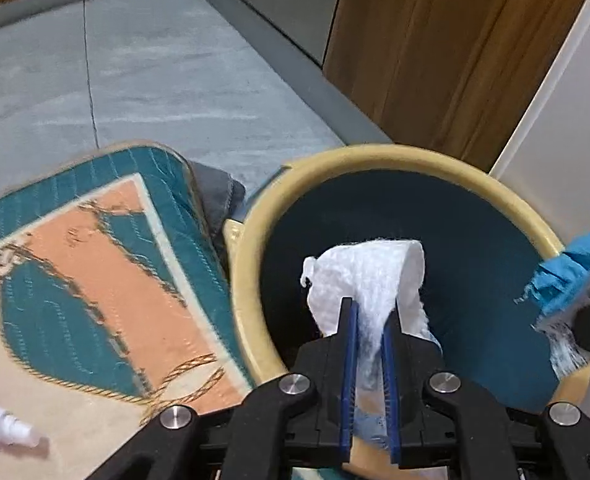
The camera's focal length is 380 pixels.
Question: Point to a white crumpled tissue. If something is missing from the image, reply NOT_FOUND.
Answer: (371, 271)

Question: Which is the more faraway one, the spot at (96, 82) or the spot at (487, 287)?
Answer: The spot at (96, 82)

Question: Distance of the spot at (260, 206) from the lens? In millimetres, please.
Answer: Around 246 mm

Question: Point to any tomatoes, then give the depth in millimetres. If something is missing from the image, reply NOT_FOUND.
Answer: NOT_FOUND

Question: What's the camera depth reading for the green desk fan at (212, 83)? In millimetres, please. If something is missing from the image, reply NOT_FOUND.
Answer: NOT_FOUND

